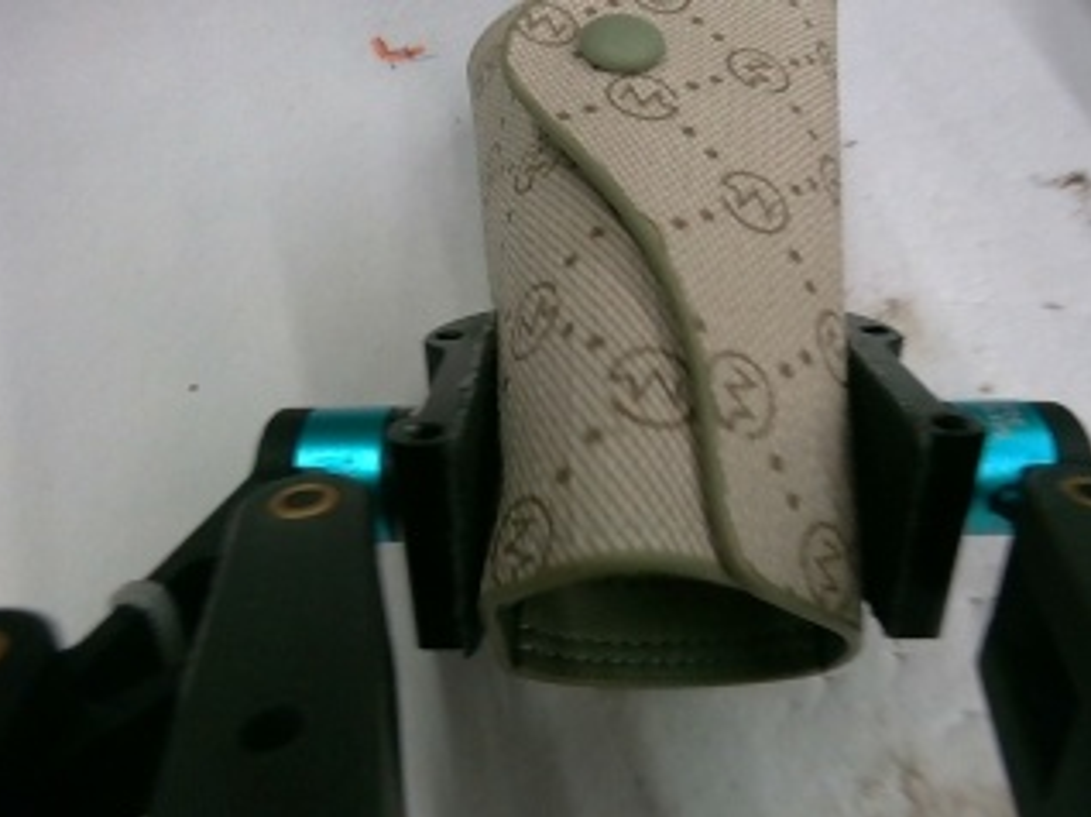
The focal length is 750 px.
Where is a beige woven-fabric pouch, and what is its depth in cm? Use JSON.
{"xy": [670, 564], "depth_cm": 8.0}
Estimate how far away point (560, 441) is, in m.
0.086
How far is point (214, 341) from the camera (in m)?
0.156
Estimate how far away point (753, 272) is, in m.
0.092
